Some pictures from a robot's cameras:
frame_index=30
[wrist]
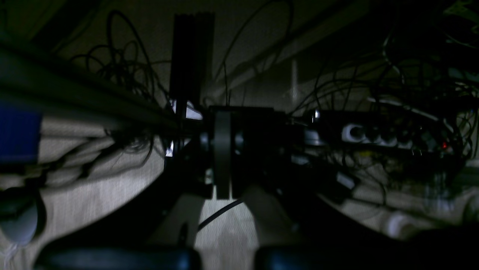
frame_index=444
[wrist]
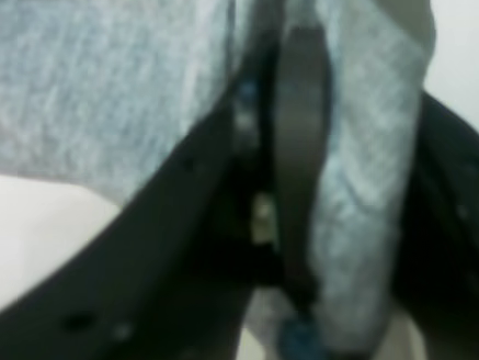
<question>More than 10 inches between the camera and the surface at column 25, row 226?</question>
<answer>no</answer>
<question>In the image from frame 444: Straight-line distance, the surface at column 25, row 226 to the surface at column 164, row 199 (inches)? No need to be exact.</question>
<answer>3 inches</answer>
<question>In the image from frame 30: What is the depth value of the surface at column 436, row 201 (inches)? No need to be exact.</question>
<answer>18 inches</answer>
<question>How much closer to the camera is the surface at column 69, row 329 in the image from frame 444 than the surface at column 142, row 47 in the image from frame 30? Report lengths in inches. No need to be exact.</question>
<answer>17 inches</answer>
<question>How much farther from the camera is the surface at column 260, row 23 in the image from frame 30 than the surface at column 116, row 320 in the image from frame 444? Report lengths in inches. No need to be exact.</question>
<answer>17 inches</answer>
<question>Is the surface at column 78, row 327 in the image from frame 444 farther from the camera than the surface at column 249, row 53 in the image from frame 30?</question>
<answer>no</answer>
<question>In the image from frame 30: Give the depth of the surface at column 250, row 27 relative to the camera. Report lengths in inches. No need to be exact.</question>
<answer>19 inches</answer>
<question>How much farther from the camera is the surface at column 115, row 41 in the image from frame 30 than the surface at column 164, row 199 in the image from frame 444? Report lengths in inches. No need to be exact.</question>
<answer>16 inches</answer>
